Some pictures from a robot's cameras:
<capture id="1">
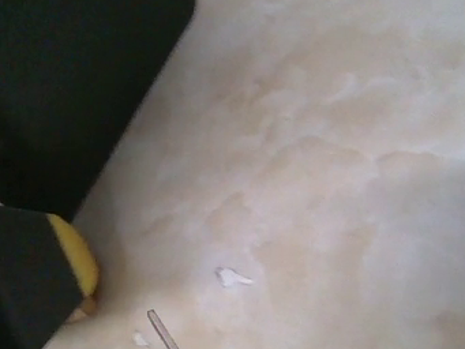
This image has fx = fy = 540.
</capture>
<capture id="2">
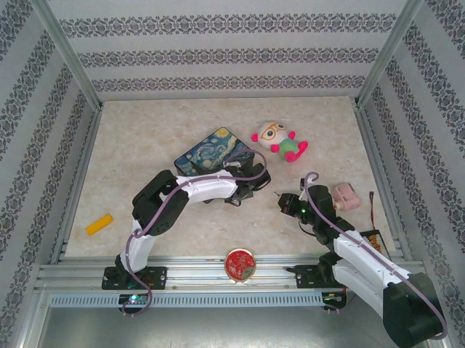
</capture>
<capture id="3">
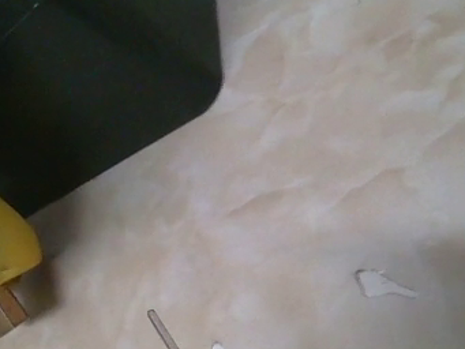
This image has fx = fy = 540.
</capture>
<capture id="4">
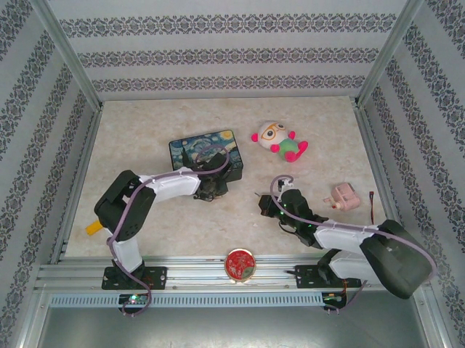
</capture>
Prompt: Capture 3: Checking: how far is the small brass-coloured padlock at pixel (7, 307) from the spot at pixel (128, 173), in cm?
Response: 7.1

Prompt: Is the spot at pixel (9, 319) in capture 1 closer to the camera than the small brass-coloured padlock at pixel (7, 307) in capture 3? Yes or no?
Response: Yes.

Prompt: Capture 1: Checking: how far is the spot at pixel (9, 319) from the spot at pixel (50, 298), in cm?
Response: 2.1

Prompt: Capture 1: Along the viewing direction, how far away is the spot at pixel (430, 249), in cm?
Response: 14.5

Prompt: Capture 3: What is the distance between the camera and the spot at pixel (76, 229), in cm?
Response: 22.6

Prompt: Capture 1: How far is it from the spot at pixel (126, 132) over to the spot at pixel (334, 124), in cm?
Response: 11.5

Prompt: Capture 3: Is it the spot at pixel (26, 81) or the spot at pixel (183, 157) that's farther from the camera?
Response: spot at pixel (183, 157)

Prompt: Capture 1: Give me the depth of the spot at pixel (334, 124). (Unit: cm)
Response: 17.7

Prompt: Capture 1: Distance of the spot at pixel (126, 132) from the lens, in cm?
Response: 25.6

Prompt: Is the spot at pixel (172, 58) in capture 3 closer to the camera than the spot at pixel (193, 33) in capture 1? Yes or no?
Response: Yes.

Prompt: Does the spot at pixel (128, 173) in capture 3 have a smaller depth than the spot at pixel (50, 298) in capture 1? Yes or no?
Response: No.

